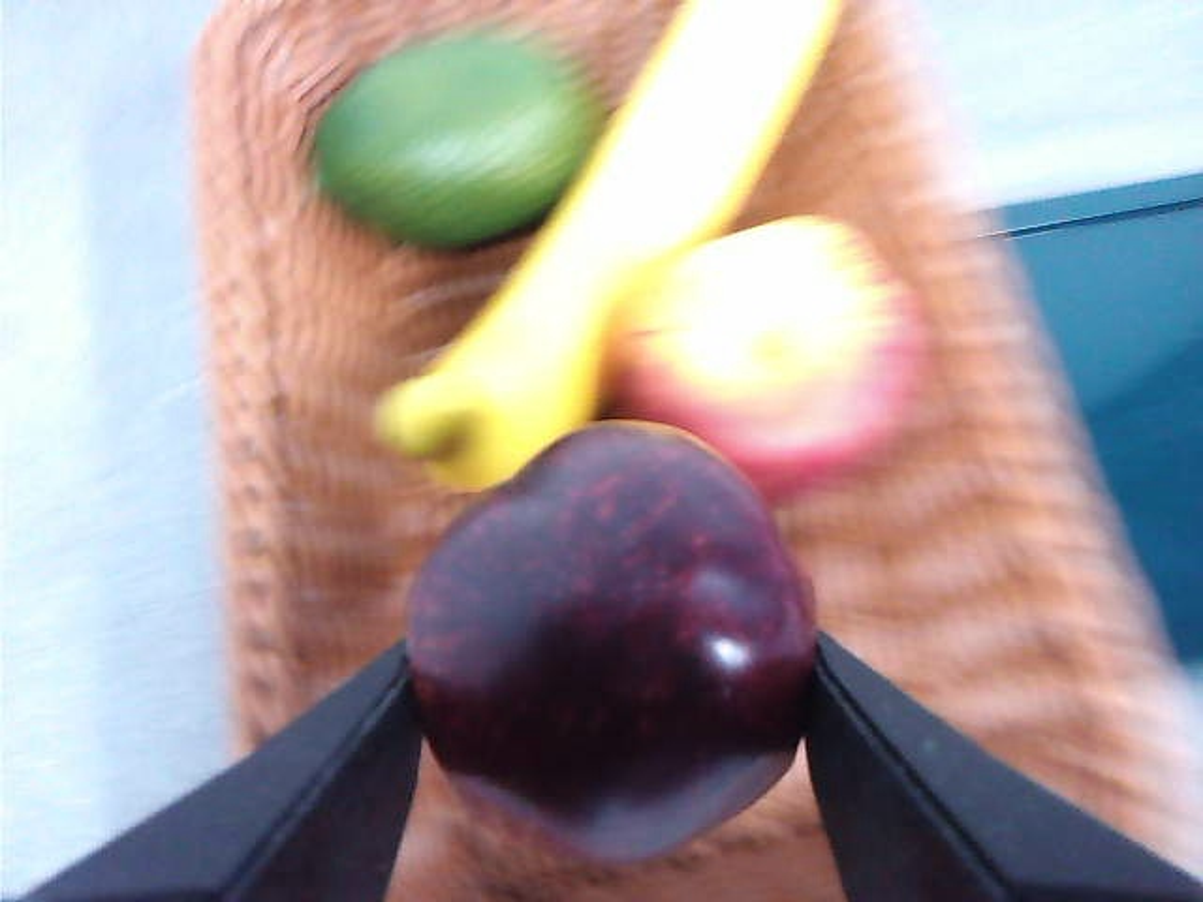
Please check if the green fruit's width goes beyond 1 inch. Yes.
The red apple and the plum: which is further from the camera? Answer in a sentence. I'd go with the red apple.
